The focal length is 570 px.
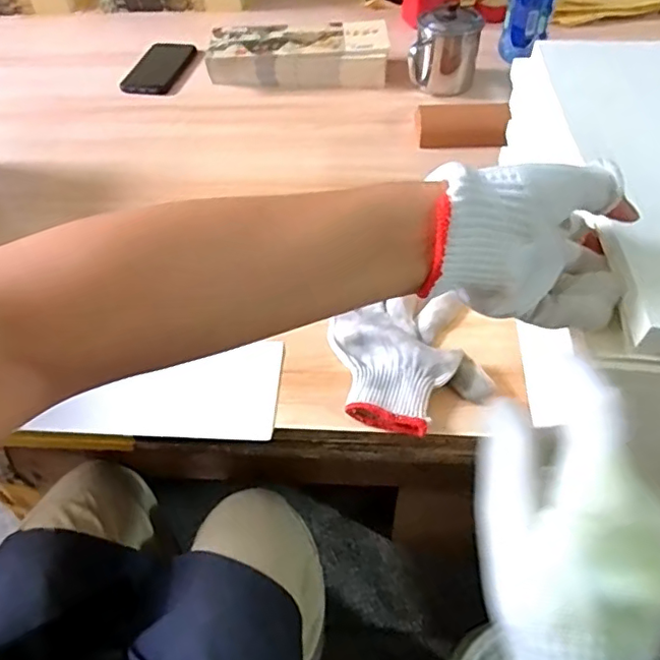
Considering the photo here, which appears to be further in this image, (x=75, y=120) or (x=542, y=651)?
(x=75, y=120)

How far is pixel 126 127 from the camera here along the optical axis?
2.597 feet

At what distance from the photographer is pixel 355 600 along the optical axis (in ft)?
3.81

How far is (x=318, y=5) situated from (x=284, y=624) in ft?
3.23

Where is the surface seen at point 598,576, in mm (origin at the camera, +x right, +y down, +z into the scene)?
(106, 97, 229)

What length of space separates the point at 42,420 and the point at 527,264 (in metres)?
0.40

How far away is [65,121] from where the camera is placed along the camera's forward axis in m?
0.80

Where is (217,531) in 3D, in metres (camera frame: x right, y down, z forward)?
(-0.116, 0.206, 0.591)

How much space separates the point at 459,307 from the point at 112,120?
1.859 feet

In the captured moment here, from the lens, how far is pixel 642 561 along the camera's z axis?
23.0cm

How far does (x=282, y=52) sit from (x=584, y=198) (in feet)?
2.07

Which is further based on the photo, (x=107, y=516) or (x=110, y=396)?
(x=107, y=516)

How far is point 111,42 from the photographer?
0.95m

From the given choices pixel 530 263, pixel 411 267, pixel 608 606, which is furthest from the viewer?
pixel 530 263

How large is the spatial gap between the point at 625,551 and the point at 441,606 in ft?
3.30

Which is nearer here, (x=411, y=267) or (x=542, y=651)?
(x=542, y=651)

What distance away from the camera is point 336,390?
1.639 ft

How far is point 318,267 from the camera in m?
0.26

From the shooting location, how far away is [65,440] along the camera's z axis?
0.50 metres

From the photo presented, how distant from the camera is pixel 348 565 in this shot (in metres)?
1.20

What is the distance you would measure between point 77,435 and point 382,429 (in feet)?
0.85

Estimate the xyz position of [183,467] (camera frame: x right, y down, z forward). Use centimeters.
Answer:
(-17.6, 16.5, 69.2)

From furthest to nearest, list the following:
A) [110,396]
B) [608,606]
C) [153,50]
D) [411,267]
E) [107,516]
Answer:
[153,50] > [107,516] > [110,396] > [411,267] > [608,606]
